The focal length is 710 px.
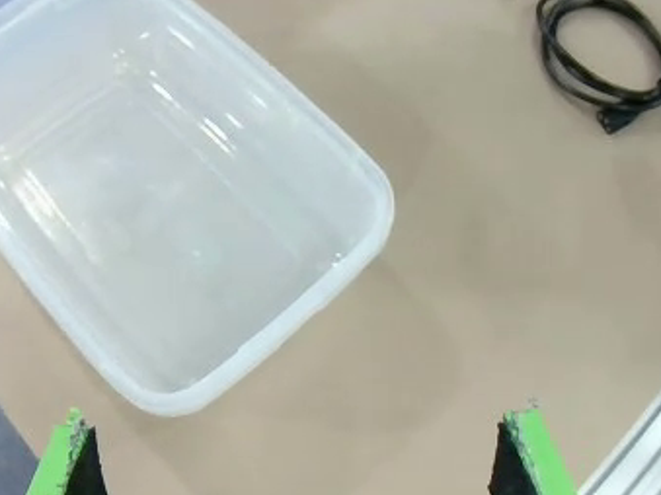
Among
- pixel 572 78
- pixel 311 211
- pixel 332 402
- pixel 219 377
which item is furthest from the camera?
pixel 572 78

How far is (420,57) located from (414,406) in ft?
1.037

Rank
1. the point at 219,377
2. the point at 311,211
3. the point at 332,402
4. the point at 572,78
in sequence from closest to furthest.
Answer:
the point at 219,377 < the point at 332,402 < the point at 311,211 < the point at 572,78

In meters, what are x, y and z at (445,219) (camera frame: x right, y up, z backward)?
(0.093, 0.023, -0.564)

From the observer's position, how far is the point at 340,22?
0.639 m

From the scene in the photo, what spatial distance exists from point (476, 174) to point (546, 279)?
0.106m

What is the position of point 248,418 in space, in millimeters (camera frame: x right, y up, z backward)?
(-57, -121, -489)

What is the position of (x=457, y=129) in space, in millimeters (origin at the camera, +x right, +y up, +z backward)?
(110, 101, -599)

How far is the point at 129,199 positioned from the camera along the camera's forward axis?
1.784 ft

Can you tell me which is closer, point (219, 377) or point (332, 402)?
point (219, 377)

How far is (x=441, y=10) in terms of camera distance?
2.147 ft

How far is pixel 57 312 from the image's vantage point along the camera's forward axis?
38.7 cm

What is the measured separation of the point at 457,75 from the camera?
62.4 centimetres

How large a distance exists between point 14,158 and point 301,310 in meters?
0.303

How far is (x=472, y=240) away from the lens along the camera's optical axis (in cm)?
55.7

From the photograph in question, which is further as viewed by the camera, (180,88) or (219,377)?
(180,88)

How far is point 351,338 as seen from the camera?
20.43 inches

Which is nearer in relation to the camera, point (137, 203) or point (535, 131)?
point (137, 203)

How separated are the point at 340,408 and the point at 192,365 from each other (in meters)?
0.111

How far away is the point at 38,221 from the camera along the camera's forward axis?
0.528 metres

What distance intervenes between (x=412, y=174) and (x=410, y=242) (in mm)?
62

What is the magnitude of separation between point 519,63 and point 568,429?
33.7cm

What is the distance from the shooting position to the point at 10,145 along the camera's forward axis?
547mm
